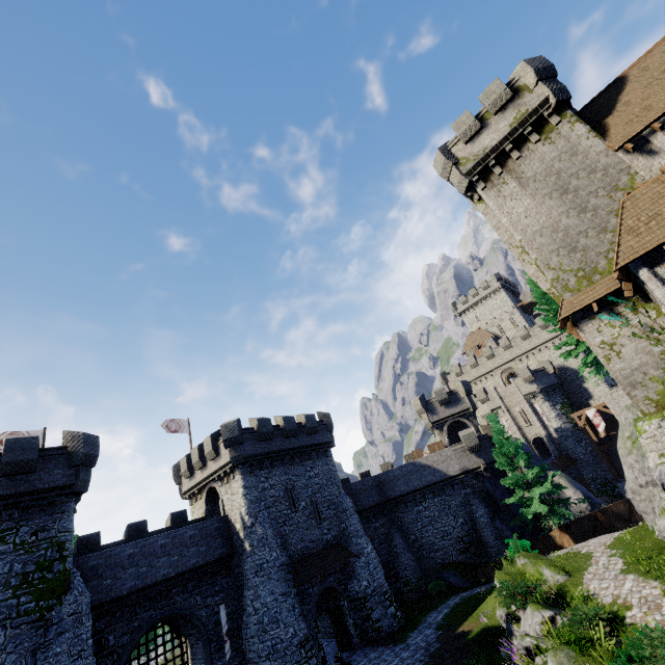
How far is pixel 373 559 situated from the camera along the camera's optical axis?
27.3 meters

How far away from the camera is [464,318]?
2790 inches

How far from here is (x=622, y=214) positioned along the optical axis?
14992mm

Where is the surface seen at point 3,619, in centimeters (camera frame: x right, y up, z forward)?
(-1440, -1258, 1456)

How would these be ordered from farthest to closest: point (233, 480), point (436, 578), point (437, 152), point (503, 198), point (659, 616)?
point (436, 578)
point (233, 480)
point (437, 152)
point (503, 198)
point (659, 616)

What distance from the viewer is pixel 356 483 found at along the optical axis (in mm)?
33500

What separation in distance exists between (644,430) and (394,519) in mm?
24815

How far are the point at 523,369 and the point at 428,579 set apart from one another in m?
29.5

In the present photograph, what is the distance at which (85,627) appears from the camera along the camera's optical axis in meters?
16.1

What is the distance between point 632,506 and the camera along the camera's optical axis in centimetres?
2472

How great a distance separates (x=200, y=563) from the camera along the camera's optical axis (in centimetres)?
2264

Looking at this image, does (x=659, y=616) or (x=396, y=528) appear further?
(x=396, y=528)

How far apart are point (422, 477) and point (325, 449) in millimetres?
10673

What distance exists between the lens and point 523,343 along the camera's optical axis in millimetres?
51094

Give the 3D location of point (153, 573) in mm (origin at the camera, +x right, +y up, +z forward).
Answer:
(-11219, -15057, 20812)

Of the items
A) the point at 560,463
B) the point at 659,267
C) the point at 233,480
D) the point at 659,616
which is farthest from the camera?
the point at 560,463

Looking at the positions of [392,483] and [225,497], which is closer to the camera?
[225,497]

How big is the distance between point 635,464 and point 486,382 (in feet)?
122

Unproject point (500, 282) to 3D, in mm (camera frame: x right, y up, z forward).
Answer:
(33404, 10032, 66188)

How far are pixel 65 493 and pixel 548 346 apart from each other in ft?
184

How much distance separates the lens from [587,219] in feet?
57.6

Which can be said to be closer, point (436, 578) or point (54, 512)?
point (54, 512)

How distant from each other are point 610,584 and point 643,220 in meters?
15.2
